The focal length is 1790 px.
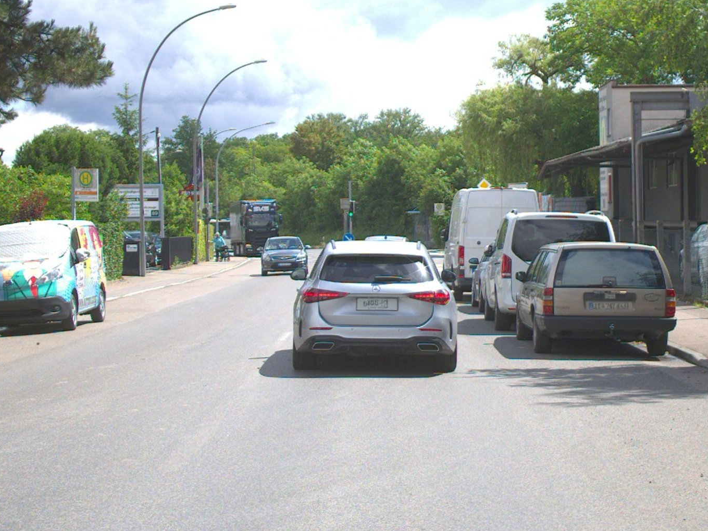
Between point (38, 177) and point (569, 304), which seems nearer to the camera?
point (569, 304)

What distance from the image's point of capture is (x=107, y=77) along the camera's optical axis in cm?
2905

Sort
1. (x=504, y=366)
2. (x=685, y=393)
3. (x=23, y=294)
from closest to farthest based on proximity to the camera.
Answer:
(x=685, y=393), (x=504, y=366), (x=23, y=294)

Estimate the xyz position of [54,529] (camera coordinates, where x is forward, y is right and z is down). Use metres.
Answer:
(9.24, -1.54, 1.35)

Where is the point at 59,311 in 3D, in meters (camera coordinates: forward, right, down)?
(28.88, -4.75, 0.74)

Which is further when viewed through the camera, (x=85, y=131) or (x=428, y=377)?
(x=85, y=131)

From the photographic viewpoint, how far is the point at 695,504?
10.2 metres

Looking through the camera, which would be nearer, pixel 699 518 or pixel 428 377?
pixel 699 518

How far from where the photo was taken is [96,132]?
56372 mm

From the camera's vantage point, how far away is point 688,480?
37.0 feet

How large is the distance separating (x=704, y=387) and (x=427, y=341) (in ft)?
9.53

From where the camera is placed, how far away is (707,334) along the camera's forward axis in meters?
25.2

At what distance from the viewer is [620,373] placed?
65.5 ft

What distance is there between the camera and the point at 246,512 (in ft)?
32.1

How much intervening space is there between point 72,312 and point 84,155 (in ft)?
89.0

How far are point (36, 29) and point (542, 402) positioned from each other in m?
14.7

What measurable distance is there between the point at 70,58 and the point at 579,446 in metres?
17.3

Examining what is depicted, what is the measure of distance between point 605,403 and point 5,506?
7465mm

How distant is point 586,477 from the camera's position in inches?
441

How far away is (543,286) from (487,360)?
288 cm

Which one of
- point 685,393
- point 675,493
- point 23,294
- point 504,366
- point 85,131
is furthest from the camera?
point 85,131

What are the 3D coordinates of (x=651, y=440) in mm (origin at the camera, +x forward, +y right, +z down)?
(13406, 2241, 1307)

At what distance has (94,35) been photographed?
28.8 meters
